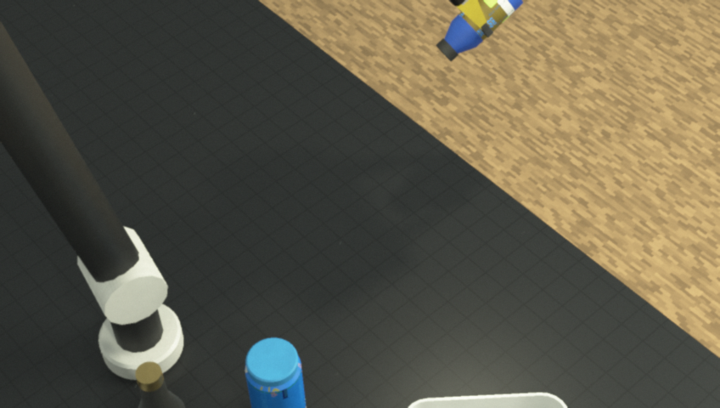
(1) Need depth of the jar near x=274, y=375 from the camera.
Solution: 4.8 ft
(2) how about the bottle near x=470, y=31, is it farther than 4 ft from the camera
Write 1 for yes and 0 for no.
Solution: 1
(3) What distance is pixel x=425, y=402 from the camera at?
Solution: 5.1 ft
(4) Estimate, in the real 3D scene, the distance from pixel x=120, y=329 to the bottle near x=470, y=31.
Solution: 2.0 ft
(5) quick check: pixel x=286, y=300 or pixel x=268, y=376 closer to cam?
Solution: pixel x=268, y=376
